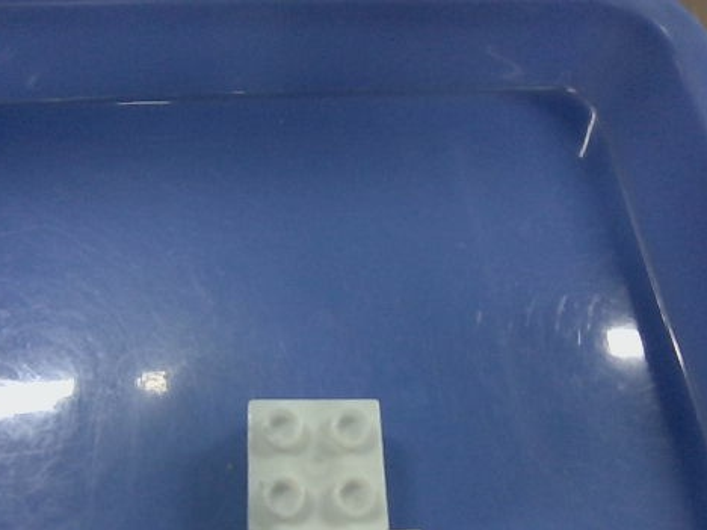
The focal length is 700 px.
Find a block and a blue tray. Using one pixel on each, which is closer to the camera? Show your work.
Block: pixel (316, 459), depth ≈ 16.1 cm
Blue tray: pixel (114, 222), depth ≈ 20.7 cm
Comparison: 16.1 < 20.7
Answer: block
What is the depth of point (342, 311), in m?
0.20
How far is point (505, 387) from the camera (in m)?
0.20
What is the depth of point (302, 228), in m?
0.21
